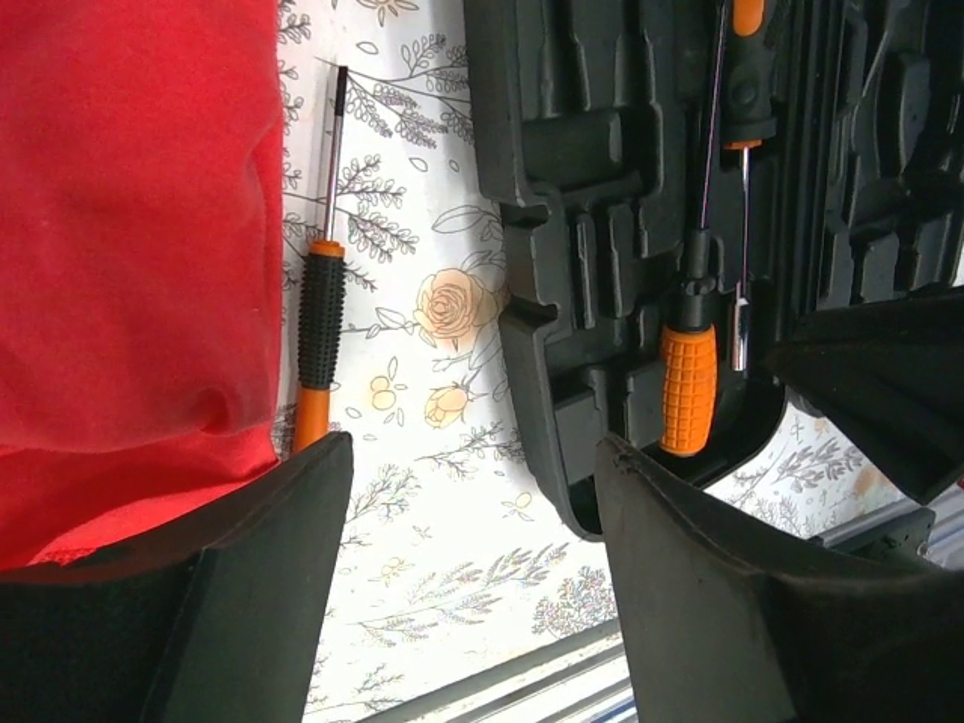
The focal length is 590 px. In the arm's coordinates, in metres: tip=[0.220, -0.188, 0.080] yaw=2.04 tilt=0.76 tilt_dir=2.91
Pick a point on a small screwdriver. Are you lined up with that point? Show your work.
Small screwdriver: pixel (747, 112)
Where the gripper would land if it went straight down: (370, 369)
Offset right in the image: about 0.145 m
Offset up in the image: about 0.089 m
Image right, in the arm's axes = (cos(yaw), sin(yaw)) = (cos(2.04), sin(2.04)) = (-0.452, 0.892)
Image up, in the arm's axes = (-sin(yaw), cos(yaw)) = (-0.892, -0.452)
Move = offset right * image right + offset up * image up = 0.145 * (-0.452, 0.892) + 0.089 * (-0.892, -0.452) = (-0.145, 0.089) m
Goal = tip + move = (0.220, -0.188) + (-0.145, 0.089) = (0.075, -0.099) m
Distance to move = sqrt((-0.145)^2 + 0.089^2) = 0.170 m
Lined up (within 0.02 m)? 0.170 >= 0.02, so no
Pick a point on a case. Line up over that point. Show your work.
Case: pixel (588, 86)
Where the gripper would land if it went straight down: (370, 369)
Offset right in the image: about 0.068 m
Offset up in the image: about 0.092 m
Image right, in the arm's axes = (cos(yaw), sin(yaw)) = (cos(2.04), sin(2.04)) = (-0.452, 0.892)
Image up, in the arm's axes = (-sin(yaw), cos(yaw)) = (-0.892, -0.452)
Move = offset right * image right + offset up * image up = 0.068 * (-0.452, 0.892) + 0.092 * (-0.892, -0.452) = (-0.113, 0.019) m
Goal = tip + move = (0.220, -0.188) + (-0.113, 0.019) = (0.107, -0.169) m
Distance to move = sqrt((-0.113)^2 + 0.019^2) = 0.115 m
Lined up already (within 0.02 m)? 0.115 >= 0.02, so no
